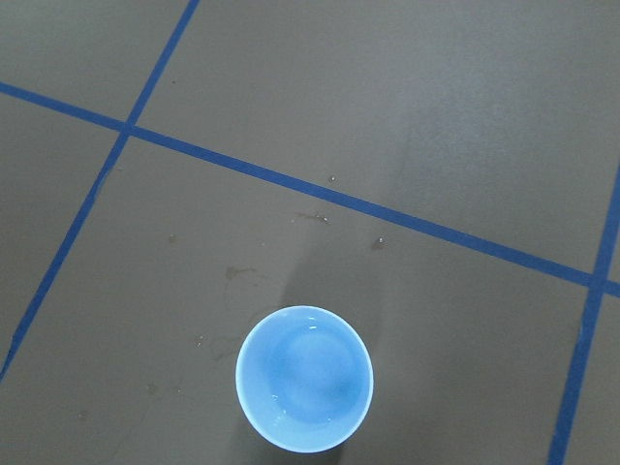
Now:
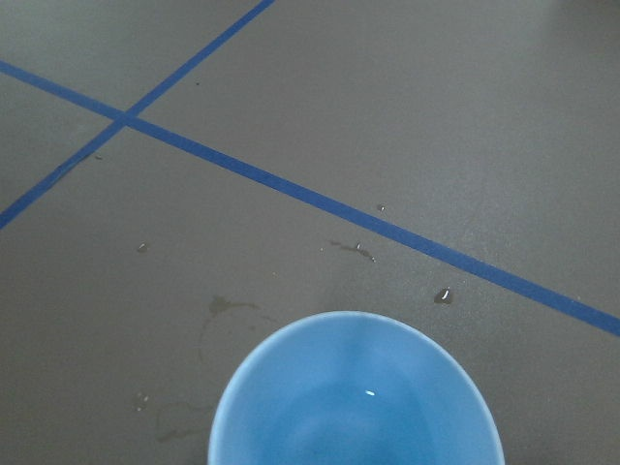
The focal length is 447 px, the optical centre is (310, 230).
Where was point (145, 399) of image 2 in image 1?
[201, 337]
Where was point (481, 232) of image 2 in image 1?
[405, 188]
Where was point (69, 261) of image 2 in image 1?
[127, 257]
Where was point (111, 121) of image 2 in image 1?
[118, 133]
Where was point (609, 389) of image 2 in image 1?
[482, 293]
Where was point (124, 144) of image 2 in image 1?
[134, 154]
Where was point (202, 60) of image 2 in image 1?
[172, 53]
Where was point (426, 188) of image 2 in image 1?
[364, 155]
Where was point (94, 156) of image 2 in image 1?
[116, 168]
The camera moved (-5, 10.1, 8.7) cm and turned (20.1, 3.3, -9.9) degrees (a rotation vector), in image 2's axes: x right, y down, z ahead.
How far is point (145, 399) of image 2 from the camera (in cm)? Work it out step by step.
Match in image 1: (201, 337)
Lens distortion: small
Corrected for the turn = (201, 337) rotated by (-20.1, -3.3, 9.9) degrees = (118, 501)
Disparity in y = 501 − 399 = 102 px
Pixels from centre = 501 − 230 = 271 px
Depth = (focal length × move down − pixels from centre × move ahead) / disparity = (447 × 10.1 − 271 × 8.7) / 102 = (4514.7 − 2357.7) / 102 = 2157 / 102 = 21.1 cm
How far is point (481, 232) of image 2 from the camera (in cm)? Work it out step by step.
Match in image 1: (405, 188)
Lens distortion: small
Corrected for the turn = (405, 188) rotated by (-20.1, -3.3, 9.9) degrees = (373, 362)
Disparity in y = 362 − 232 = 130 px
Pixels from centre = 362 − 230 = 132 px
Depth = (focal length × move down − pixels from centre × move ahead) / disparity = (447 × 10.1 − 132 × 8.7) / 130 = (4514.7 − 1148.4) / 130 = 3366.3 / 130 = 25.9 cm
